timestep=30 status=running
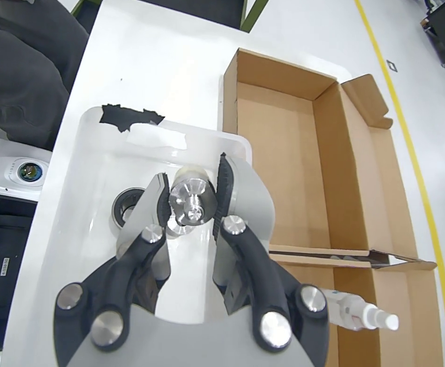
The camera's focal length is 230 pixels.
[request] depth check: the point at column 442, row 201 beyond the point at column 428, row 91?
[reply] no
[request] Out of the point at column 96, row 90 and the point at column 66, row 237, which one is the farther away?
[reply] point at column 96, row 90
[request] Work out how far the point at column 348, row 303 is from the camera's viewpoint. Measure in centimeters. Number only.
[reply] 27.1
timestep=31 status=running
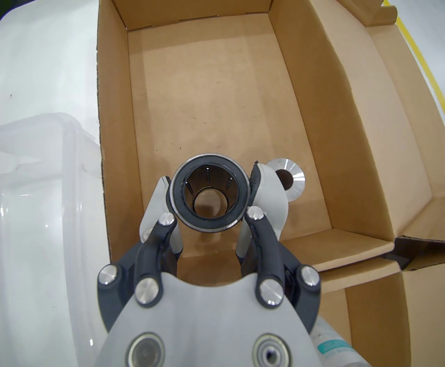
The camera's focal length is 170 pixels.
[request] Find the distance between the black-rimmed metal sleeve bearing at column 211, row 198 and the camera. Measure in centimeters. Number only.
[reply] 18.6
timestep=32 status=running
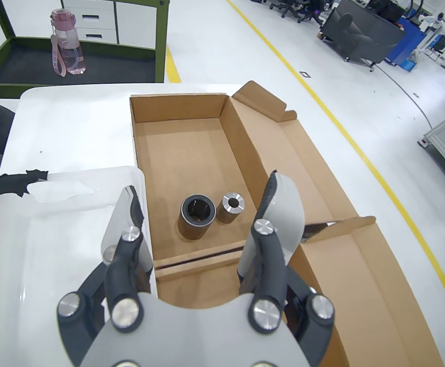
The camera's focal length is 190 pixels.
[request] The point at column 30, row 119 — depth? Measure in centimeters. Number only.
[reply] 34.3
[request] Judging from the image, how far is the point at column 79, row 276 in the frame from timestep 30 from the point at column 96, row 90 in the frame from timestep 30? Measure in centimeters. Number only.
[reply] 27.5
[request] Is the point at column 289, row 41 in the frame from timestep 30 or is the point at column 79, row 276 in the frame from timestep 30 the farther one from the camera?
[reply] point at column 289, row 41 in the frame from timestep 30
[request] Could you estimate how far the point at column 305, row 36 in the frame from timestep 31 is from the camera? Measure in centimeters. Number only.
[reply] 17.0
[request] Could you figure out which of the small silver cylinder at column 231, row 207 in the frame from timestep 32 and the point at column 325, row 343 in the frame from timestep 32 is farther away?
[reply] small silver cylinder at column 231, row 207 in the frame from timestep 32
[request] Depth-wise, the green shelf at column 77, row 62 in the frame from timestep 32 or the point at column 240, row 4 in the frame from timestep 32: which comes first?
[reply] green shelf at column 77, row 62 in the frame from timestep 32
